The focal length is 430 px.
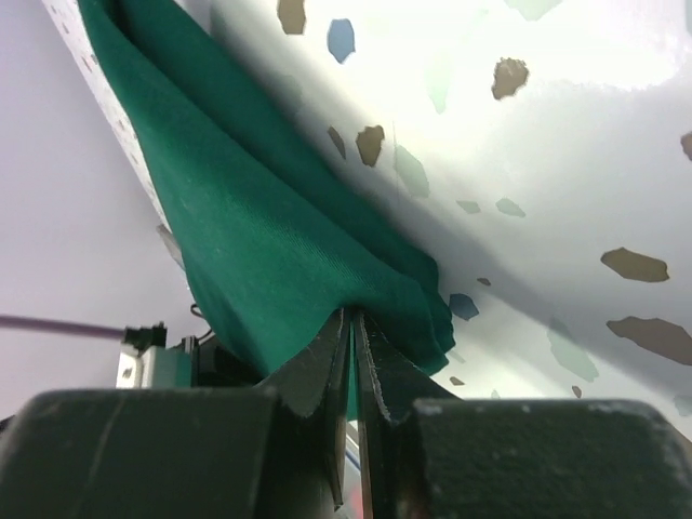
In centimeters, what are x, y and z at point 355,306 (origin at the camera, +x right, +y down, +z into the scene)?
(0.0, 1.4, 14.4)

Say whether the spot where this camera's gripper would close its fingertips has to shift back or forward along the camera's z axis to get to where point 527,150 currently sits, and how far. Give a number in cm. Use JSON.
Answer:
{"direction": "back", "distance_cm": 4.7}

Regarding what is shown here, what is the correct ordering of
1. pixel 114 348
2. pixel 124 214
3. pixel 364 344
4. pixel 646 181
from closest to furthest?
pixel 646 181, pixel 364 344, pixel 124 214, pixel 114 348

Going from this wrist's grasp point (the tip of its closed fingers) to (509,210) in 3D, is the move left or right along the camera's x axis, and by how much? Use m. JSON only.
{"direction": "right", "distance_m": 0.044}

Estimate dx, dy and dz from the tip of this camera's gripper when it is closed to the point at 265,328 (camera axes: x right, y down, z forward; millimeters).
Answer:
(-42, 12, 56)

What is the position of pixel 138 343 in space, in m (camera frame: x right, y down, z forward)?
(-0.119, 0.043, 0.234)

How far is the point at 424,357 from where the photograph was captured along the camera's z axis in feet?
0.49

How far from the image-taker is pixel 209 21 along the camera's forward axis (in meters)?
0.19

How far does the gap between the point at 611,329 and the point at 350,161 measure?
104 mm

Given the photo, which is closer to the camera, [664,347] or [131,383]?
[664,347]

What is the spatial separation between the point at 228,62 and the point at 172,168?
0.169 feet

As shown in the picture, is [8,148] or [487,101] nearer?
[487,101]

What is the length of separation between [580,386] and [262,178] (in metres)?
0.13

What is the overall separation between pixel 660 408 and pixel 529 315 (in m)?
0.04

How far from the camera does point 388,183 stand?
15.3cm

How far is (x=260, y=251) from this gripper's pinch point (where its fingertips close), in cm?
4.4

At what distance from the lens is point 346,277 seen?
0.14 metres

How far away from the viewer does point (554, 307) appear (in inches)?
4.84

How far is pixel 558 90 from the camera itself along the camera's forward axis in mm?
88

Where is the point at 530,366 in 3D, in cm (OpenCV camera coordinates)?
(6.1, 3.5, 14.7)

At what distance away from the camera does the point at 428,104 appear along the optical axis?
0.389ft

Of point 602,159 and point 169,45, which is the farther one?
point 169,45

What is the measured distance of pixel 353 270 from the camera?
0.14 metres

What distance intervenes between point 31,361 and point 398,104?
2.773ft

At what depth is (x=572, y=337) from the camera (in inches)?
4.87

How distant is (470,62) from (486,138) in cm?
1.9

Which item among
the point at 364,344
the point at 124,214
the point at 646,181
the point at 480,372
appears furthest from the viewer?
the point at 124,214
